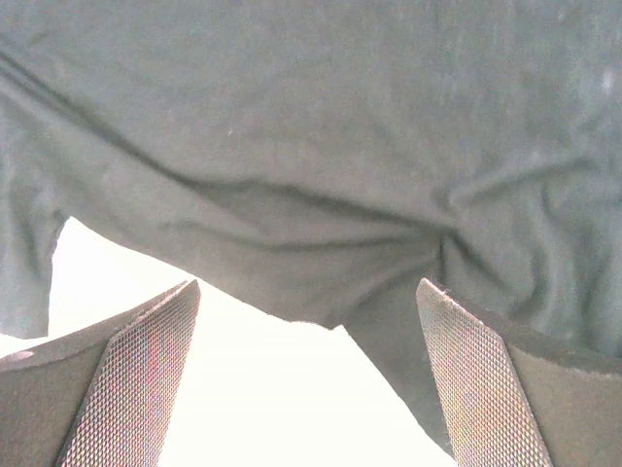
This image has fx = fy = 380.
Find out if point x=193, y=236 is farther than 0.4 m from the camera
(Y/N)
N.

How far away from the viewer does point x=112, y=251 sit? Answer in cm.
Maybe 26.4 cm.

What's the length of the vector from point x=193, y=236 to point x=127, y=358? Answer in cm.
My estimate is 16.3 cm.

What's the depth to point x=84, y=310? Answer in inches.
Around 10.8 in.

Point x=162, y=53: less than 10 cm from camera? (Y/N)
N.

